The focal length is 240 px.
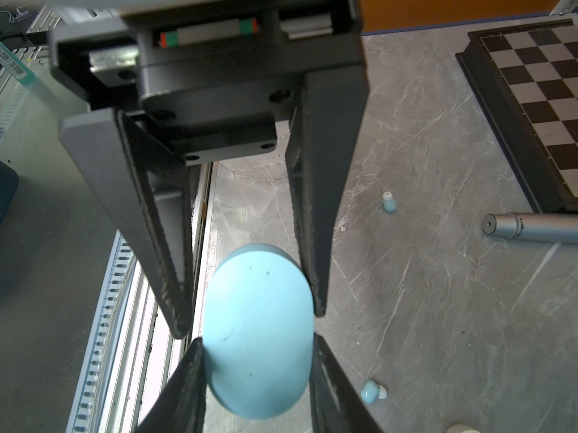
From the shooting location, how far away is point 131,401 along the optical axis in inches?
11.12

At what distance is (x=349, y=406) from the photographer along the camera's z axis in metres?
0.065

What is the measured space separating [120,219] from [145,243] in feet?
0.035

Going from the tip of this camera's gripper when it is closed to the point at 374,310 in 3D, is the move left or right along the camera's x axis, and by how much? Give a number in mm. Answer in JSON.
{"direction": "right", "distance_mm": 117}

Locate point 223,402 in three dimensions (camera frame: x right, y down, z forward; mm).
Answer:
(-23, 61, 84)

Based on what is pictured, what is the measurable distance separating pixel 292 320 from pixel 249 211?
11.60 inches

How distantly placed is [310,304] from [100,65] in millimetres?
105

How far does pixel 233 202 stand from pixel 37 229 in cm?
34.0

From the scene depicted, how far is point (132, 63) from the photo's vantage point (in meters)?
0.072

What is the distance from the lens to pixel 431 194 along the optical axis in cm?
38.2

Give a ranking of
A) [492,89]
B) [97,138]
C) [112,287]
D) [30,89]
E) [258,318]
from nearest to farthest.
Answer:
[97,138]
[258,318]
[112,287]
[492,89]
[30,89]

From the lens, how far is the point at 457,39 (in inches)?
19.81

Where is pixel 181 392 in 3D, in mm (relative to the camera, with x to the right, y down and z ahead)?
(-30, 45, 65)

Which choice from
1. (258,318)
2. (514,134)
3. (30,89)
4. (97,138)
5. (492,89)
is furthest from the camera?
(30,89)

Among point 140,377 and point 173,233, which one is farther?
point 140,377

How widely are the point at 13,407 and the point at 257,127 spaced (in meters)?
0.461

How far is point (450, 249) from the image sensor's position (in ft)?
1.152

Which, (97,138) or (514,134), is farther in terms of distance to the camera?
(514,134)

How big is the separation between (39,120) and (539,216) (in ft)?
2.854

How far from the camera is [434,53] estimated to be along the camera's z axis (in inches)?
19.37

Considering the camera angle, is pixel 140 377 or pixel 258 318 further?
pixel 140 377

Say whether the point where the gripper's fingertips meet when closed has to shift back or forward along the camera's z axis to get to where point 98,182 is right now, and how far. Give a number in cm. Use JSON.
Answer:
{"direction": "back", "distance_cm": 2.6}

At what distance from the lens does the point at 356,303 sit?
0.325 m

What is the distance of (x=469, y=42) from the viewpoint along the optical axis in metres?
0.459

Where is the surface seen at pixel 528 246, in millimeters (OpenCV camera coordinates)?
(301, 36, 353)

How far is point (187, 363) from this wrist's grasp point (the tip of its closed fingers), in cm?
2.8

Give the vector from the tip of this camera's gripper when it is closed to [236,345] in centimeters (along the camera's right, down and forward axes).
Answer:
(-0.5, -0.6, -1.1)
